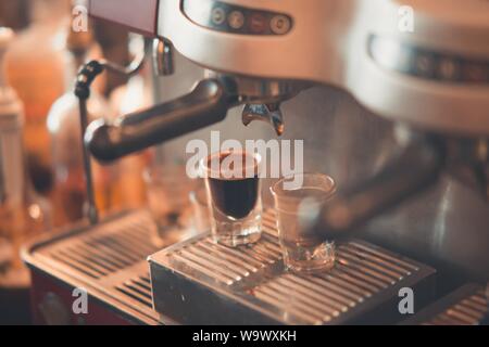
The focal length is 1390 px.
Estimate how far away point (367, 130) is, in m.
1.057
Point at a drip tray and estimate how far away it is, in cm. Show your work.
Location: (279, 290)
Edges: (151, 281), (434, 287)
Span in pixels = √((434 - 151)² + (287 - 281)²) = 283 px
Actual span ≈ 20.6 cm
Depth = focal length × actual span / span in pixels = 1390 × 20.6 / 283 = 101.2 cm
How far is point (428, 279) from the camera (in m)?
1.021
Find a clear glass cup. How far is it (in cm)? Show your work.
Location: (298, 219)
Edges: (300, 174), (305, 271)
Span in pixels = √((305 - 300)² + (271 - 174)²) = 97 px
Actual span ≈ 7.2 cm
Depth = focal length × actual span / span in pixels = 1390 × 7.2 / 97 = 103.2 cm
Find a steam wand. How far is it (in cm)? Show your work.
Location: (84, 97)
Edges: (90, 222), (103, 60)
Span in pixels = √((103 - 90)² + (222 - 60)²) = 163 px
Actual span ≈ 12.6 cm
Depth = focal length × actual span / span in pixels = 1390 × 12.6 / 163 = 107.4 cm
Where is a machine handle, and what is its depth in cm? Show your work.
Location: (160, 121)
Edges: (88, 149), (233, 95)
Span in pixels = √((233 - 88)² + (149 - 95)²) = 155 px
Actual span ≈ 10.2 cm
Depth = focal length × actual span / span in pixels = 1390 × 10.2 / 155 = 91.5 cm
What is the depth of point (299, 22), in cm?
88.7
